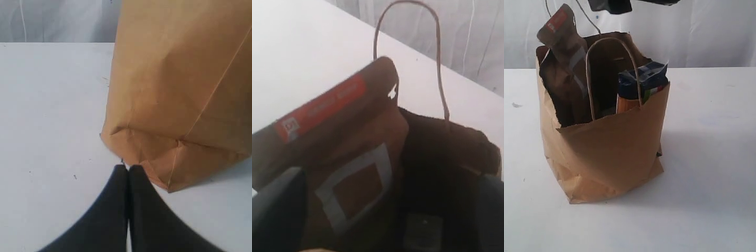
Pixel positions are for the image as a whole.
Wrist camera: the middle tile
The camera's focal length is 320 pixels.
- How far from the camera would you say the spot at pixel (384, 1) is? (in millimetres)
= 889
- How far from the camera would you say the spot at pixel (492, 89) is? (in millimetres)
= 789
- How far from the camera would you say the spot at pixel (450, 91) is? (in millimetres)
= 662
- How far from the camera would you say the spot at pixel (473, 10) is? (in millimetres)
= 686
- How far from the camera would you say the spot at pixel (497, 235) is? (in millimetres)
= 74
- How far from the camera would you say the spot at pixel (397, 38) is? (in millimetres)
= 941
